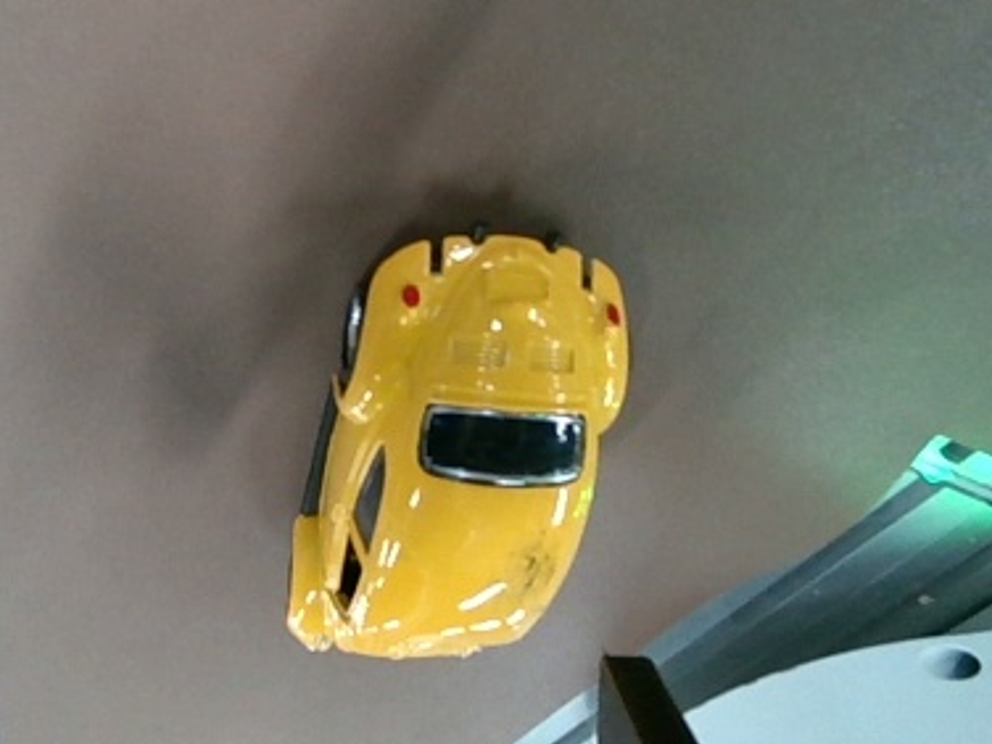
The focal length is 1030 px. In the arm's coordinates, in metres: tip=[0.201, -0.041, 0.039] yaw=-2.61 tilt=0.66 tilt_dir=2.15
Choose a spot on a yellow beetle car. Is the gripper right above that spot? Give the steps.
Yellow beetle car: at (476, 397)
Spot straight below the gripper: (298, 438)
Offset right in the picture ≈ 0.029 m
Offset up in the picture ≈ 0.041 m
Picture right, in the arm's axes = (cos(yaw), sin(yaw)) = (cos(-2.61), sin(-2.61)) = (-0.862, -0.507)
Picture up, in the arm's axes = (-sin(yaw), cos(yaw)) = (0.507, -0.862)
Move = offset right × picture right + offset up × picture up = 0.029 × (-0.862, -0.507) + 0.041 × (0.507, -0.862) = (-0.004, -0.050) m
Target = tip + move = (0.201, -0.041) + (-0.004, -0.050) = (0.197, -0.091) m
Distance to move = √((-0.004)² + (-0.050)²) = 0.050 m
Lined up (within 0.02 m)? 0.050 ≥ 0.02, so no
